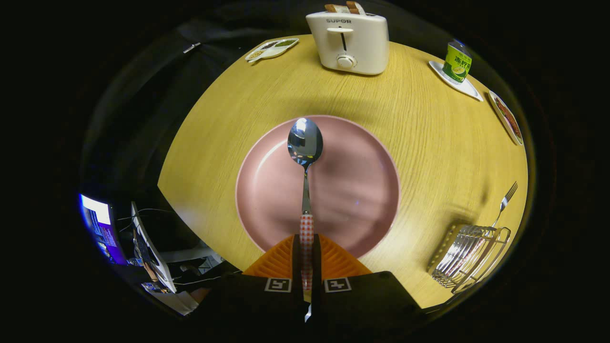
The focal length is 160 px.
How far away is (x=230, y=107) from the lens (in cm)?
28.2

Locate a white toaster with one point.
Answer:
(350, 43)

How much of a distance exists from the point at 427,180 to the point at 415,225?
6.8cm

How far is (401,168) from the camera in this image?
6.92 inches

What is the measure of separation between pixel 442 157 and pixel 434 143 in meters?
0.026

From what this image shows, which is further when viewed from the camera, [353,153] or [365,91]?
[365,91]

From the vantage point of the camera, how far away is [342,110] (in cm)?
21.3

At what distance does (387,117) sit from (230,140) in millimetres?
268

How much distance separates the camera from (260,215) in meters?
0.198

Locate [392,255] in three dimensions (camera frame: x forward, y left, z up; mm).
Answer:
(156, -108, -114)

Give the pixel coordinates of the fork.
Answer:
(504, 202)

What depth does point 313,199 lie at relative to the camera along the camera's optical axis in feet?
0.627

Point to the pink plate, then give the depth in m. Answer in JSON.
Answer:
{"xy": [362, 190], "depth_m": 0.178}

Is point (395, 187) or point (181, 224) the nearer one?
point (395, 187)

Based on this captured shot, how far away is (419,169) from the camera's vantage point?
16.9cm

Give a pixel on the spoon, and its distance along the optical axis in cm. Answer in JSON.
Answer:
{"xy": [305, 157], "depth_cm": 19.0}

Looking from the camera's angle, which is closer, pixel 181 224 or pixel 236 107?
pixel 236 107

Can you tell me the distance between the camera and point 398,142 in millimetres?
183

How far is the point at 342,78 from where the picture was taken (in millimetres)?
228

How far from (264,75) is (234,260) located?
45.2cm

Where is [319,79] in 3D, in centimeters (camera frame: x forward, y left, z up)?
(24.0, -1.9, 21.4)

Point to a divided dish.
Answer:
(271, 48)

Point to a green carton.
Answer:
(457,62)
